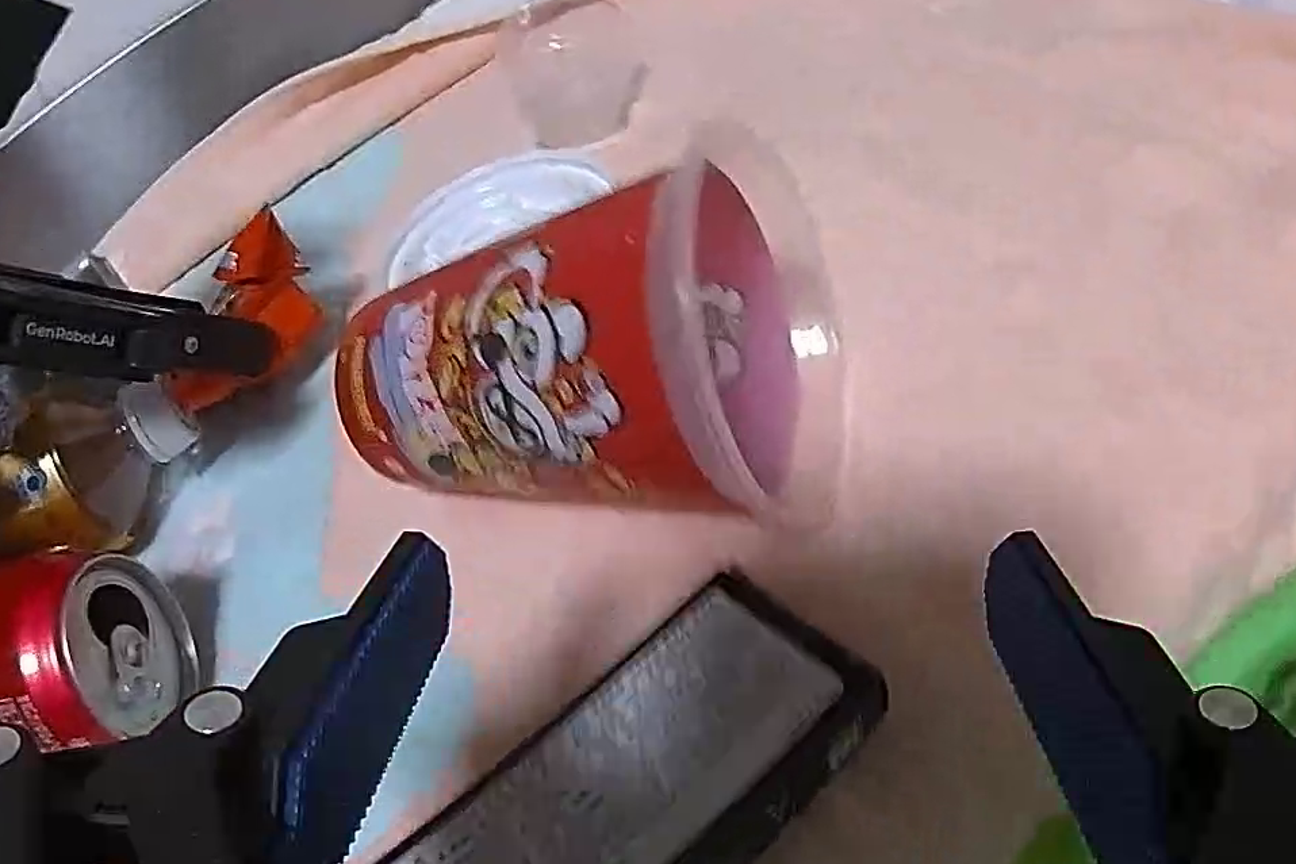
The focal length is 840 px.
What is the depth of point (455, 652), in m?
0.191
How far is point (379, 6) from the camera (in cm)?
47.6
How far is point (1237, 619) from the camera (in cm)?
17.4
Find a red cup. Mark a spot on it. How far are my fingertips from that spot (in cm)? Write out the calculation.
Where the fingertips would meet: at (716, 557), depth ≈ 12.9 cm
Red cup: at (647, 349), depth ≈ 15.2 cm
Forward = object depth - fingertip depth = 15.2 - 12.9 = 2.3 cm
Right of the fingertips ≈ -1.2 cm
Down from the fingertips ≈ -3.2 cm
Distance = √(forward² + right² + down²) = √(2.3² + (-1.2)² + (-3.2)²) = 4.1 cm
